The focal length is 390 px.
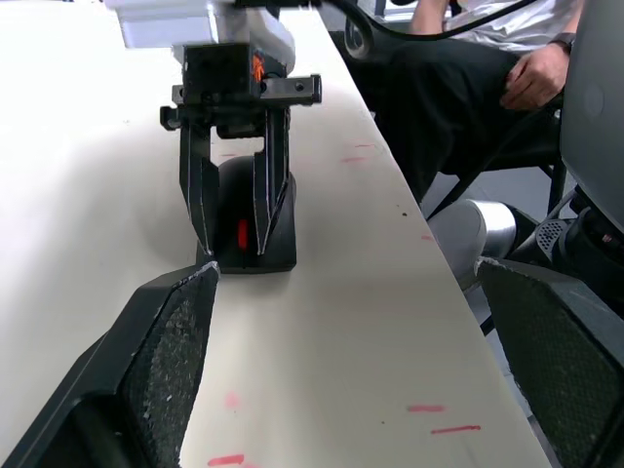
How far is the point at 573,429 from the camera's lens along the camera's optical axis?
0.067 m

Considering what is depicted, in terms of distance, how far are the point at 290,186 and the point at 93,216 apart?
0.456 feet

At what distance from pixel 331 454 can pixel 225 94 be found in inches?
6.76

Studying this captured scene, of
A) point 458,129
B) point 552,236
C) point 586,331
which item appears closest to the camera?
point 586,331

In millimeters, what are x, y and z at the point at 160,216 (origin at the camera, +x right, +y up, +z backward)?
(-104, 12, -264)

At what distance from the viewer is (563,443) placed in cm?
7.0

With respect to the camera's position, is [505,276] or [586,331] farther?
[505,276]

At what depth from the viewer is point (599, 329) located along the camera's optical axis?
64 mm

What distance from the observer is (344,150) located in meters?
0.320

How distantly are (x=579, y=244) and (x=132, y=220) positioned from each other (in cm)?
35.1

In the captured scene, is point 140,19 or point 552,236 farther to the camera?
point 552,236

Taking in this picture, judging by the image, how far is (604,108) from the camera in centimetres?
21.9

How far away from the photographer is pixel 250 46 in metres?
0.184

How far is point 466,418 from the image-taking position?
0.169 metres

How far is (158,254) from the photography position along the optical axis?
238mm

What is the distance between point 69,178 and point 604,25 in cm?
36.8

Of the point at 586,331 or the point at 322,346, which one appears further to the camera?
the point at 322,346

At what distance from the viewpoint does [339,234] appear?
25.0 cm

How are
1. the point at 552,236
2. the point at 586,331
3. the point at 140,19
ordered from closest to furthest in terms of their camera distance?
1. the point at 586,331
2. the point at 140,19
3. the point at 552,236

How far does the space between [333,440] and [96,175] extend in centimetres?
26.0

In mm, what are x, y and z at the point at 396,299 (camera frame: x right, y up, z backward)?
(47, -37, -214)

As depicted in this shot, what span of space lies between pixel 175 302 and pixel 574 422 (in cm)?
7.5

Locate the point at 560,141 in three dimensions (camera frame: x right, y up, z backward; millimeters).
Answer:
(184, 68, -280)
